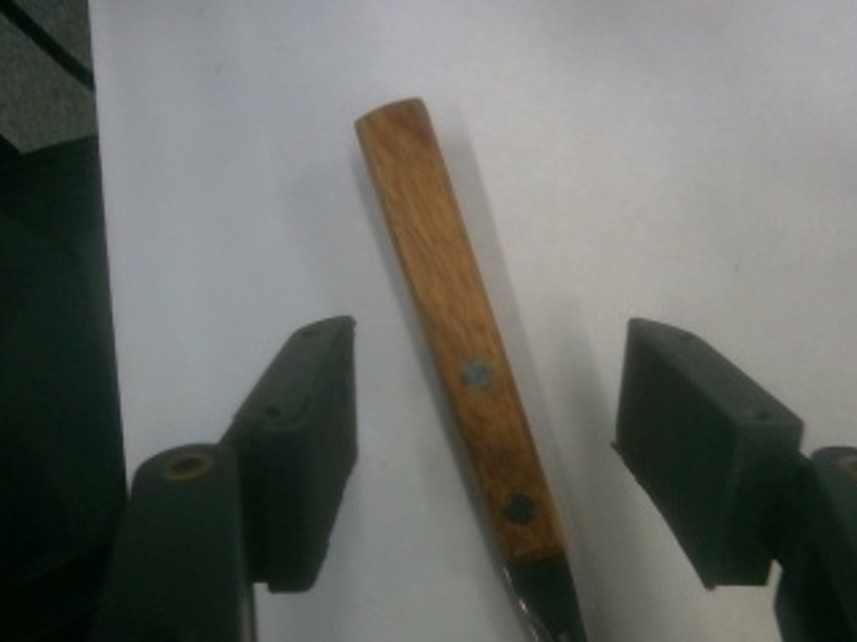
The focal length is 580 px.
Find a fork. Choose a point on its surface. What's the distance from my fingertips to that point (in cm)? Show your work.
Where the fingertips would meet: pixel (481, 355), depth ≈ 11.2 cm
Fork: pixel (459, 354), depth ≈ 11.6 cm
Ahead = object depth − fingertip depth = 11.6 − 11.2 = 0.4 cm
Right of the fingertips ≈ -0.4 cm
Down from the fingertips ≈ 0.0 cm
Straight-line distance = √(ahead² + right² + down²) = √(0.4² + (-0.4)² + 0.0²) = 0.6 cm
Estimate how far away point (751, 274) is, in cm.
12.6
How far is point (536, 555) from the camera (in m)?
0.110
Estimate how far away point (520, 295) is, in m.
0.131
